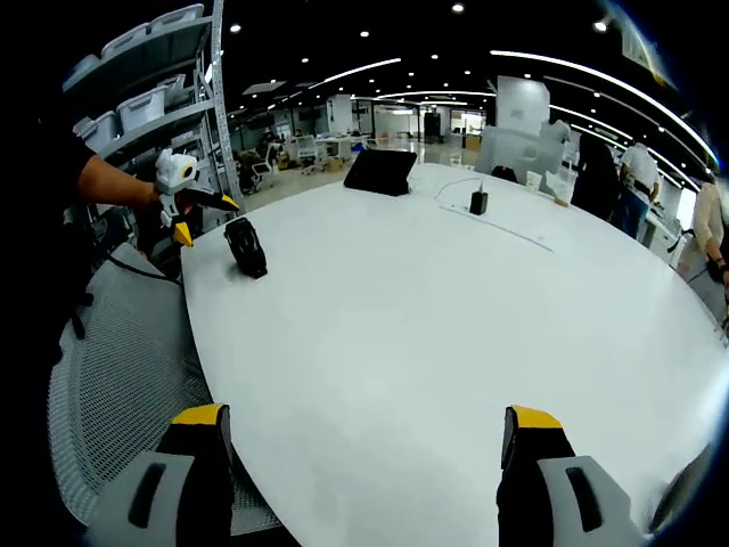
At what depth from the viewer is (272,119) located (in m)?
4.424

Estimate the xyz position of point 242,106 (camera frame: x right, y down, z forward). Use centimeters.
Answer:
(-297.0, -431.3, 395.0)

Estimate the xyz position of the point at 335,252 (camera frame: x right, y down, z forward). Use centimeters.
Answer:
(-4.9, -5.5, 37.6)

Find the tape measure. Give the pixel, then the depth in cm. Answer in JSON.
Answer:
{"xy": [245, 246], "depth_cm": 35.4}

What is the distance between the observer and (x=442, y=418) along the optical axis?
6.86 inches

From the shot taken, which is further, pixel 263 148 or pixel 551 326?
pixel 263 148

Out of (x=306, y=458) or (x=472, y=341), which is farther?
(x=472, y=341)

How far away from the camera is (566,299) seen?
259mm

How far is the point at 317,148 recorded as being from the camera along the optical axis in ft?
12.200

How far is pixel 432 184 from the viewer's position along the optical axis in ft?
2.051

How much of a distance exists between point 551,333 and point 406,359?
0.601 ft

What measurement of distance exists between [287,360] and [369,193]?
19.07 inches

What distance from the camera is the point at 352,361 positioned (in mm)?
226

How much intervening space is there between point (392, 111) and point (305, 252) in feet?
19.605

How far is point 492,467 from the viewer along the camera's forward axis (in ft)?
0.434

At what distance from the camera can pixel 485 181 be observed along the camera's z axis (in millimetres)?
662

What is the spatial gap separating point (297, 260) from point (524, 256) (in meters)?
0.373
